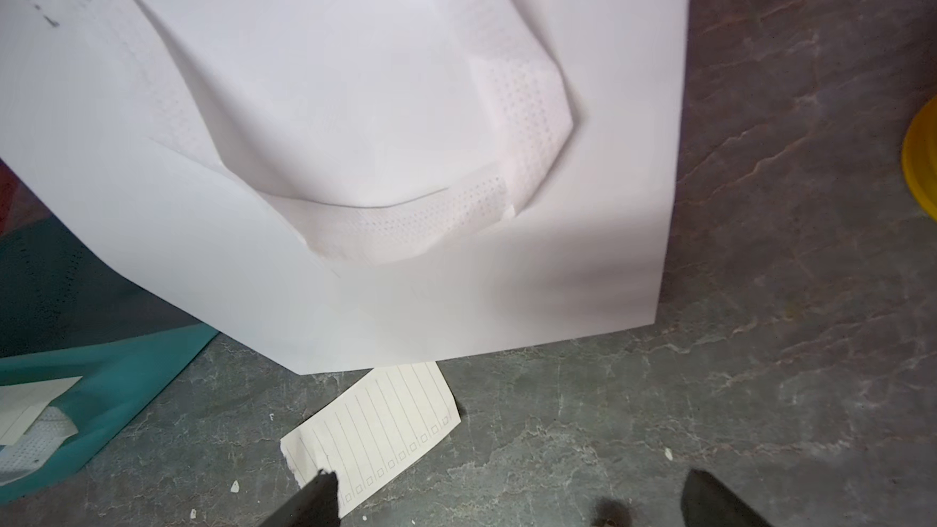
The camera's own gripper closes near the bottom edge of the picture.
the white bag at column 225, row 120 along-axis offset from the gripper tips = 0.07 metres
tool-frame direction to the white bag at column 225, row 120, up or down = up
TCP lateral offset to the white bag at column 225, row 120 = left 0.09 metres
